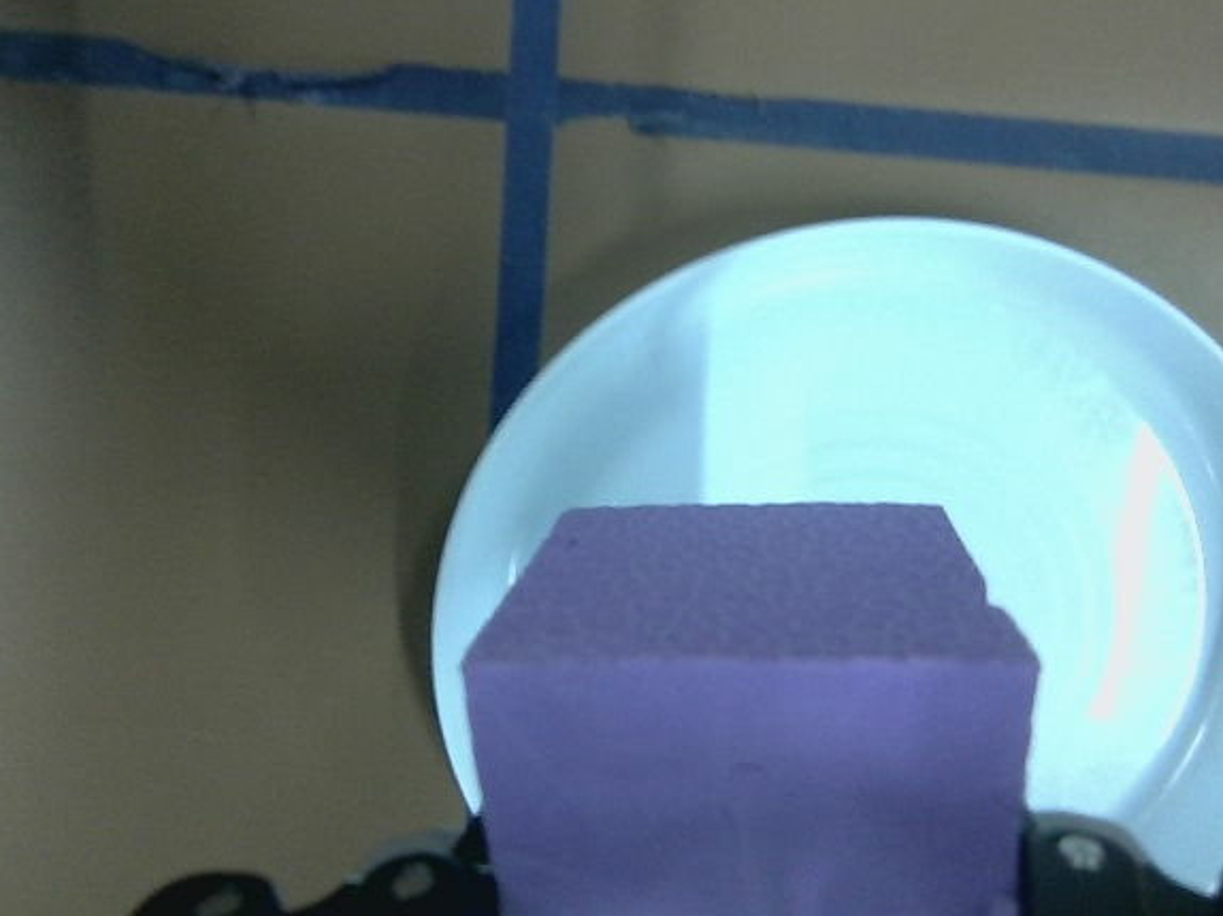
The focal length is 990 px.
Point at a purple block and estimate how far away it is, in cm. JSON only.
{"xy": [753, 716], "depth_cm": 11.3}
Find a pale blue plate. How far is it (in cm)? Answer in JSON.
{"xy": [1089, 469], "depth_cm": 21.6}
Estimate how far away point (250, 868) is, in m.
0.243
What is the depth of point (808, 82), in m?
0.205
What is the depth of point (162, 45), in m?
0.204
